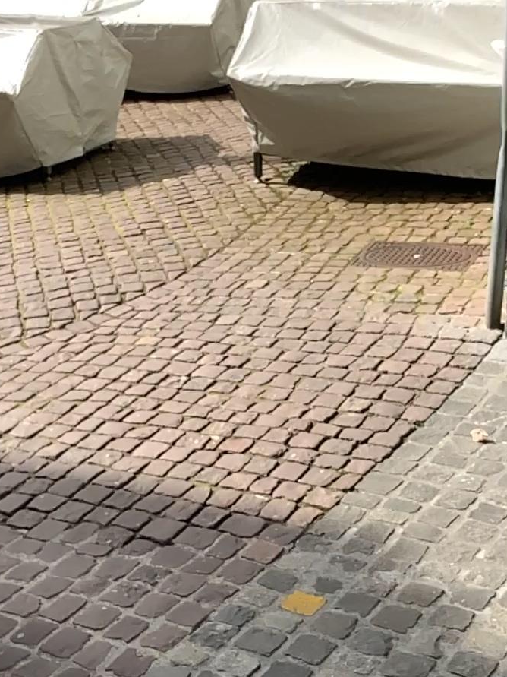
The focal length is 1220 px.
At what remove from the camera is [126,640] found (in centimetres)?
283

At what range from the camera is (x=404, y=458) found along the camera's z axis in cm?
365

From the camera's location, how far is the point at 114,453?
3841 mm

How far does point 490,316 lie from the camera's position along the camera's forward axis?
4460mm

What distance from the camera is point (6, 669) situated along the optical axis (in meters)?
2.74

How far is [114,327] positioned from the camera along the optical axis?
4.93 metres

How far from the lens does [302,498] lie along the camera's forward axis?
3465mm

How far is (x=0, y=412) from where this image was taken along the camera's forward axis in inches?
165

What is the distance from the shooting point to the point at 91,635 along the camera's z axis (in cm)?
286
